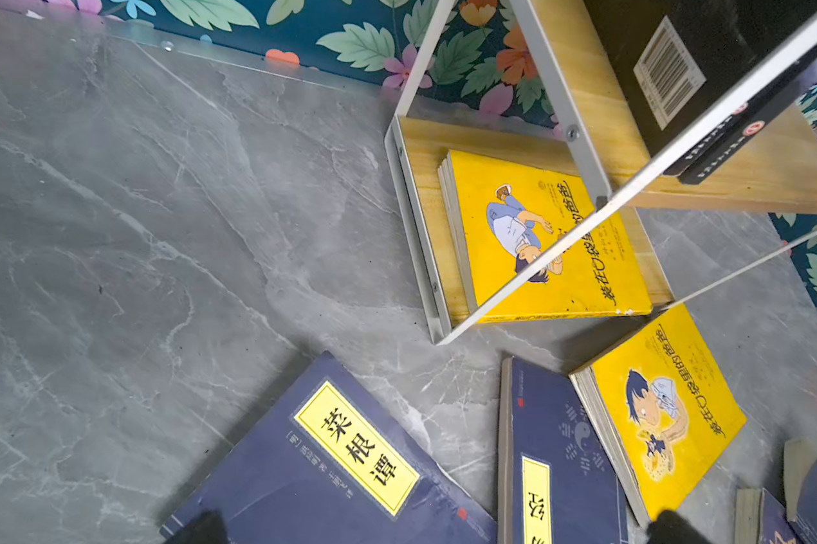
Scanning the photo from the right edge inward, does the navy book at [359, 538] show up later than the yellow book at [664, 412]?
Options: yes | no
yes
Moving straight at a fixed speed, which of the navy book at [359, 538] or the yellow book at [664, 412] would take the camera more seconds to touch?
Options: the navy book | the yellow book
the yellow book
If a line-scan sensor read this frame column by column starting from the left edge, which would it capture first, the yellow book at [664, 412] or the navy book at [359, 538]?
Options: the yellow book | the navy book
the navy book
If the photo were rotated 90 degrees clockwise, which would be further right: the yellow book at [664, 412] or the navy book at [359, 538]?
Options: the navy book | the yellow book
the yellow book
